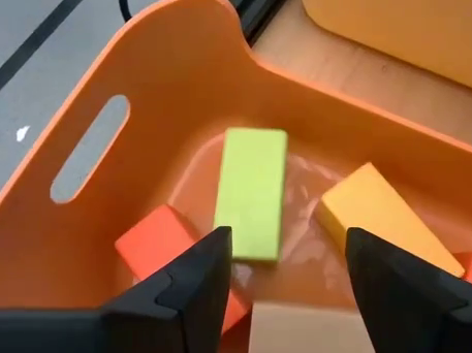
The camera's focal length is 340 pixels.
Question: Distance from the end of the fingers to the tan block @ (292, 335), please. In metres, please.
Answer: 0.044m.

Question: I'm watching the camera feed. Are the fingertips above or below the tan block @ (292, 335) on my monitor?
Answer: Above.

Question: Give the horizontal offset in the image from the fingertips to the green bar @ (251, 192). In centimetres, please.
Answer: Left: 1.4cm.

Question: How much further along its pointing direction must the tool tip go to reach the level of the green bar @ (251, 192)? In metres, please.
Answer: 0.042m.

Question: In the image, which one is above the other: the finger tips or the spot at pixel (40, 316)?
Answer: The finger tips.

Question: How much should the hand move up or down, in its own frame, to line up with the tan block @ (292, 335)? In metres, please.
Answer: Down: 0.044m.

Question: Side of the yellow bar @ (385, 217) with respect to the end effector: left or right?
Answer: Right.

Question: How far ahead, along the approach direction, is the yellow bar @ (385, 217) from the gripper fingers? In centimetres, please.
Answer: 3.4cm.

